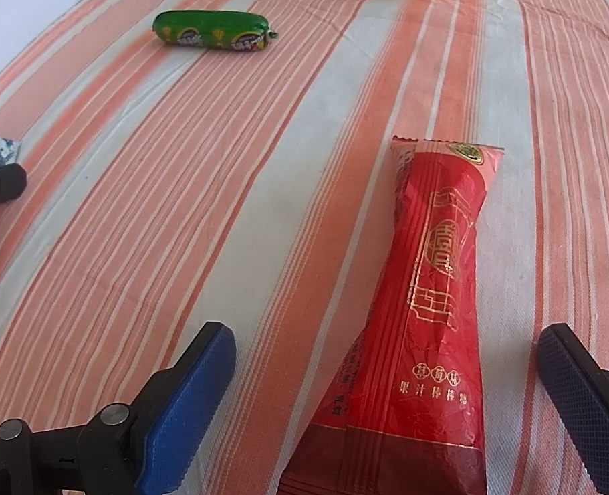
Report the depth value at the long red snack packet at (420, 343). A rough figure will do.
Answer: Around 9 centimeters.
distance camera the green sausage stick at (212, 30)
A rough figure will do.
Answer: Approximately 22 centimeters.
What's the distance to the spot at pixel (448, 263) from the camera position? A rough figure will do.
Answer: 10 centimeters from the camera.
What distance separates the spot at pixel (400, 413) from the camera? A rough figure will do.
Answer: The spot at pixel (400, 413) sits about 8 centimeters away.
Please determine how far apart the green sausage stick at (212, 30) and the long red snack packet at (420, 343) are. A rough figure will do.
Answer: Around 21 centimeters.
